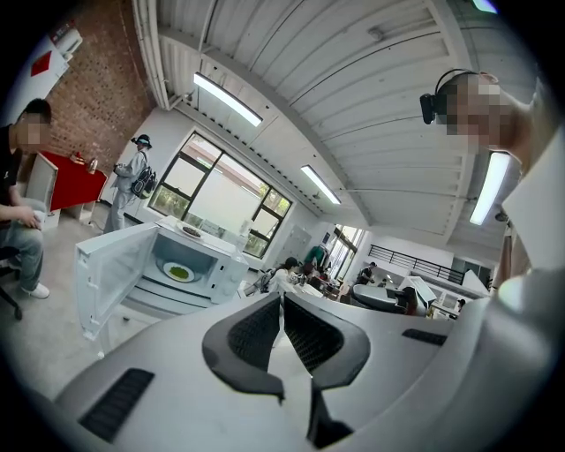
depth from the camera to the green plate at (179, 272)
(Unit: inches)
21.1 inches

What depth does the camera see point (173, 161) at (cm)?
251.5 centimeters

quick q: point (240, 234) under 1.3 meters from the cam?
no

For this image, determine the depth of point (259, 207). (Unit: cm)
398.7 centimeters

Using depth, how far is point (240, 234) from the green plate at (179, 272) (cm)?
273.3 centimeters

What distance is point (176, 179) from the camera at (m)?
2.664 meters

